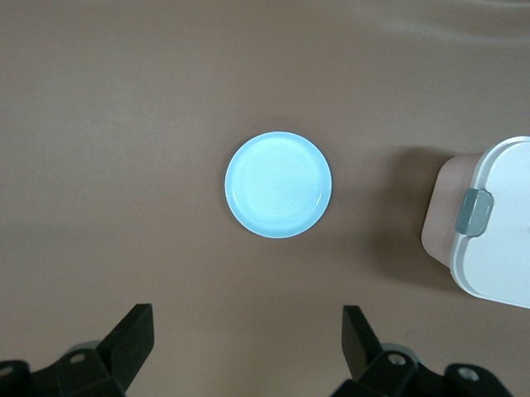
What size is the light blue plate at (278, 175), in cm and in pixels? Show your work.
Real span ≈ 18.6 cm
Opposite edges: (240, 222), (315, 147)
Span in pixels = √((315 - 240)² + (222 - 147)²) = 106 px
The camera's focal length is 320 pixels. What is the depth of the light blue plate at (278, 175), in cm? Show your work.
Distance = focal length × real span / span in pixels = 320 × 18.6 / 106 = 56.2 cm
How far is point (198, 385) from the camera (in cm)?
61.7
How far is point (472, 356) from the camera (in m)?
0.648
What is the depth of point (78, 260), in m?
0.572
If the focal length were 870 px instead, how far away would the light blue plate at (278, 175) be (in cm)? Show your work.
Distance = focal length × real span / span in pixels = 870 × 18.6 / 106 = 152.7 cm
